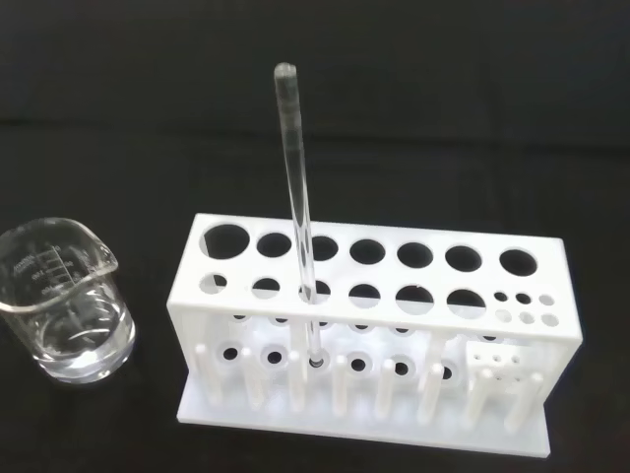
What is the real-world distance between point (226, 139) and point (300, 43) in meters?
0.171

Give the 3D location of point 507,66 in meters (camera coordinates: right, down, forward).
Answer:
(0.197, -0.178, 0.631)

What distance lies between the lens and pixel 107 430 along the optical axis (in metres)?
0.382

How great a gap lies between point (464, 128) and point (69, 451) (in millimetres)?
421

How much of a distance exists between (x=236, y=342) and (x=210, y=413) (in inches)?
2.10

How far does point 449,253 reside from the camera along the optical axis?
0.370 m

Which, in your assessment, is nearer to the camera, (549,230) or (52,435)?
(52,435)

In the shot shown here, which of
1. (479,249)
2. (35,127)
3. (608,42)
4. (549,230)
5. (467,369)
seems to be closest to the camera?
(479,249)

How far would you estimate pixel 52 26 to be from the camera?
0.689 m

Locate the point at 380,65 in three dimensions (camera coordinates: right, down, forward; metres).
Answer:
(0.066, -0.182, 0.636)

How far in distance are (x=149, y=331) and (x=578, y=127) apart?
424 mm

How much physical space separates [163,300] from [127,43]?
35.2 centimetres

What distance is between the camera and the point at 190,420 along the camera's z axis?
382 mm

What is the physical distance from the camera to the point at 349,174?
1.741 ft

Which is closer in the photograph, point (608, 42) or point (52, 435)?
point (52, 435)

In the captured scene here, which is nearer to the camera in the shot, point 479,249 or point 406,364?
point 479,249

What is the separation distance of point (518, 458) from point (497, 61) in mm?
423

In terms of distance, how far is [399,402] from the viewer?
384mm

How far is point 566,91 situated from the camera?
23.75 inches

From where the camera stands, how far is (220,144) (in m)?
0.558

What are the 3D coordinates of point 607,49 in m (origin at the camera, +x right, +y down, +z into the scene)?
(0.310, -0.201, 0.649)

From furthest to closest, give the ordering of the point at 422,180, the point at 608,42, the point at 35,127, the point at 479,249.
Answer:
the point at 608,42 → the point at 35,127 → the point at 422,180 → the point at 479,249

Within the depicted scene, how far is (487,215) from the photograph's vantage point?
49.7cm
